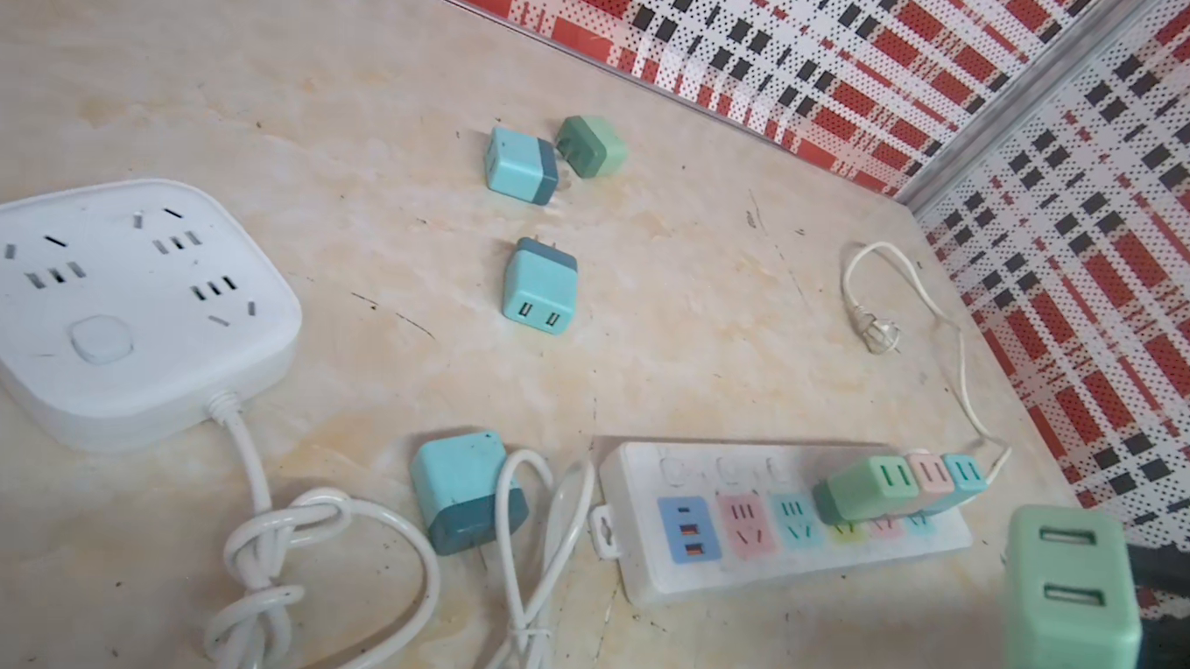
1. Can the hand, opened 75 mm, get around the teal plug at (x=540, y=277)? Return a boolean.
True
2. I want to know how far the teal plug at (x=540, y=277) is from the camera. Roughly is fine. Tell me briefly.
It's roughly 361 mm from the lens.
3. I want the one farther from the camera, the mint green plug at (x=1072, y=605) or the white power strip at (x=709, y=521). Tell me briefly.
I think the white power strip.
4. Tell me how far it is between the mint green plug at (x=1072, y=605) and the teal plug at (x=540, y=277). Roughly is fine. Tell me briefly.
Estimated: 291 mm.
